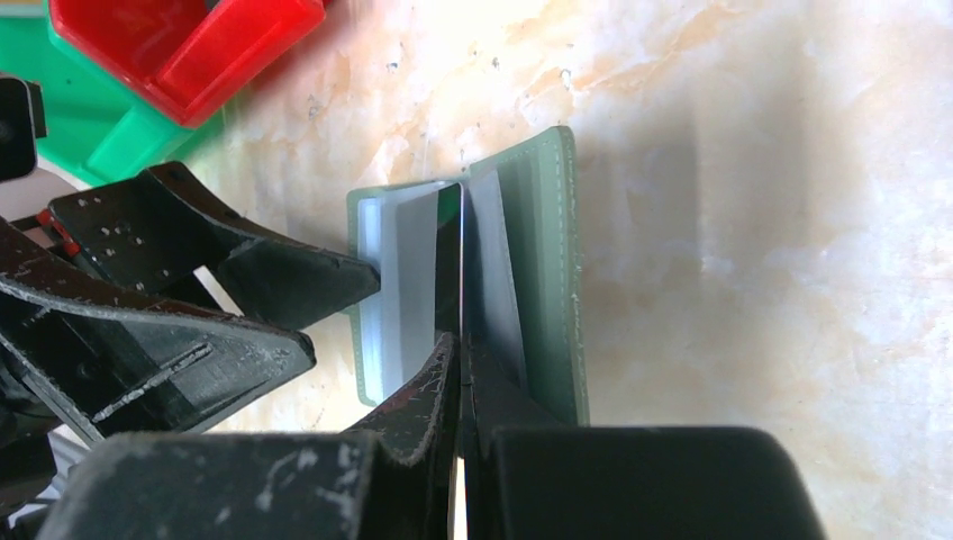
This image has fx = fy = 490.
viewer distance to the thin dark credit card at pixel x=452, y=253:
15 cm.
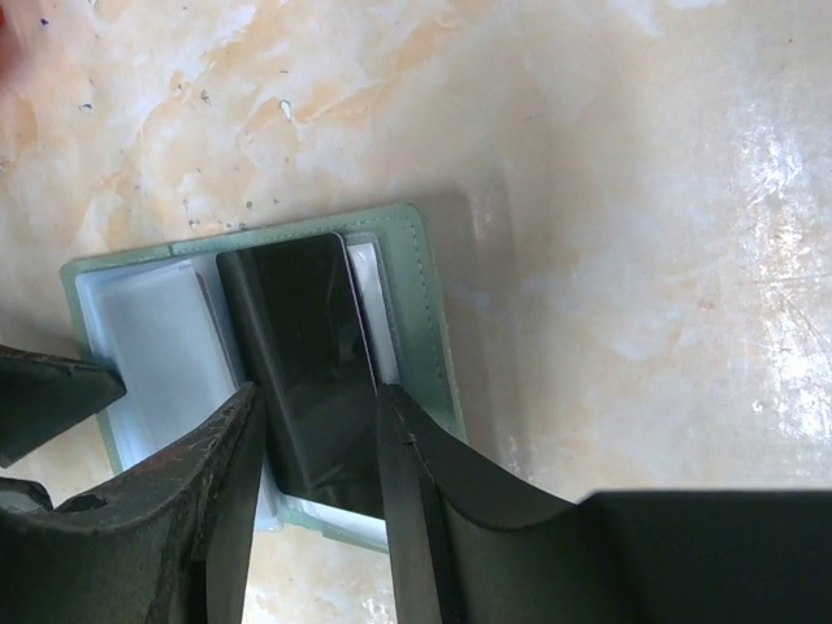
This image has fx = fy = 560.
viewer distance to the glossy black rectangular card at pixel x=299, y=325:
17 cm.
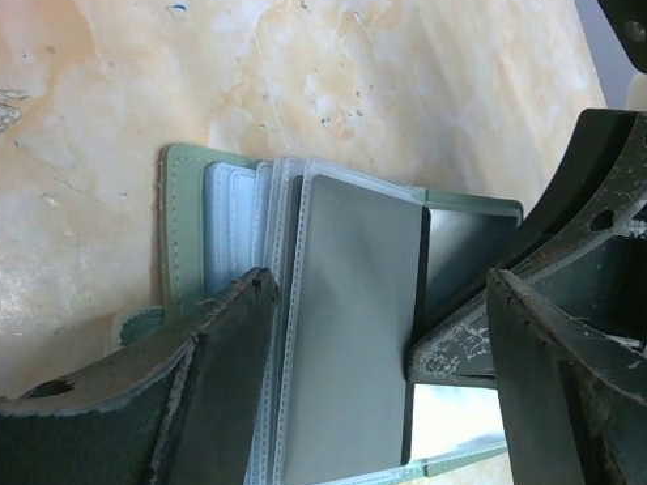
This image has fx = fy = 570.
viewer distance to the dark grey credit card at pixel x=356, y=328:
17 cm.
